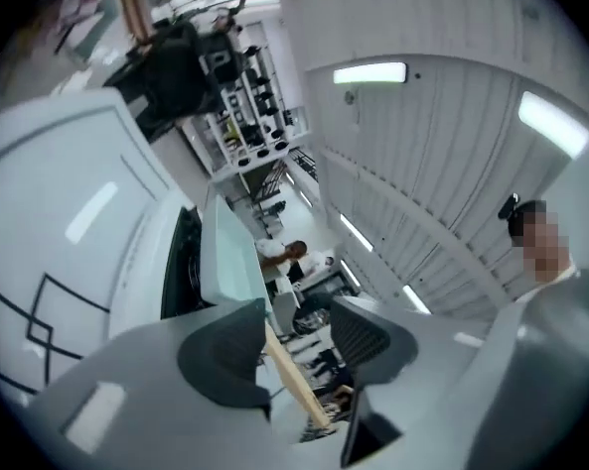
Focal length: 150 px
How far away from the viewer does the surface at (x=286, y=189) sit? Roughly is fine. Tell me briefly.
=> Depth: 498 cm.
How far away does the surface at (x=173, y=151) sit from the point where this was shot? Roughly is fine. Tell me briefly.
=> 168 cm.
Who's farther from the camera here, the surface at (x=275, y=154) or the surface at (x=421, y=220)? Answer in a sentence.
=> My answer is the surface at (x=275, y=154).
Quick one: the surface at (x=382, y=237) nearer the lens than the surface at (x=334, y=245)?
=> Yes
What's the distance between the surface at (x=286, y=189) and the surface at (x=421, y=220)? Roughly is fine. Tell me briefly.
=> Looks like 408 cm.
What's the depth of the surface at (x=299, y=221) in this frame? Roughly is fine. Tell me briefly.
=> 518 cm, roughly.
